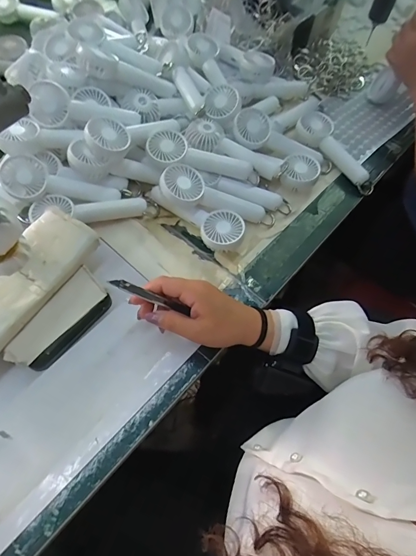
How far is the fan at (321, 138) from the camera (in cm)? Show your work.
Edge pixels: (298, 120), (369, 177)
True size ≈ 14.4 cm
Apparent size = √((369 - 298)² + (177 - 120)²) = 91 px
Focal length ≈ 350 px
Depth = focal length × true size / apparent size = 350 × 14.4 / 91 = 55.4 cm
